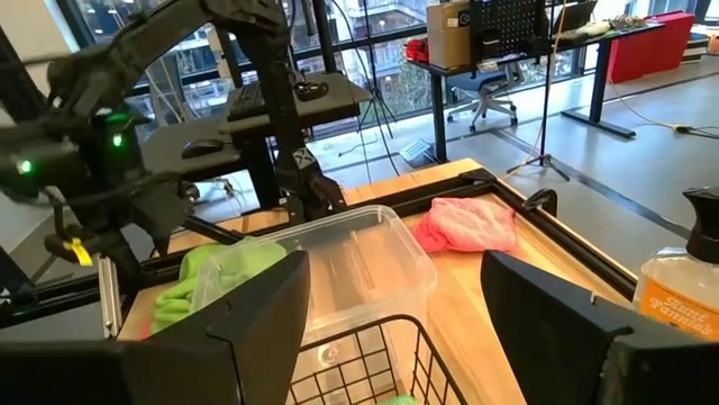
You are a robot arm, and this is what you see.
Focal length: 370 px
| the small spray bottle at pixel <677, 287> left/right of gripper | Right. |
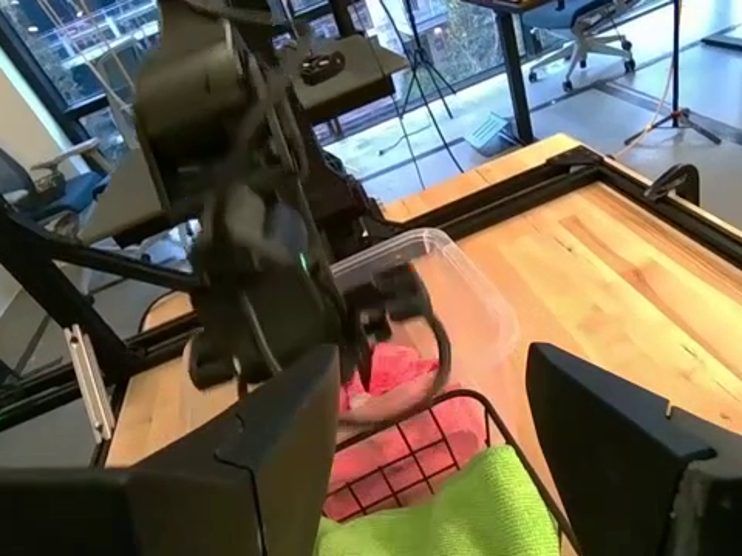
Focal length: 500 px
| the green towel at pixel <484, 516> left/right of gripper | Right. |
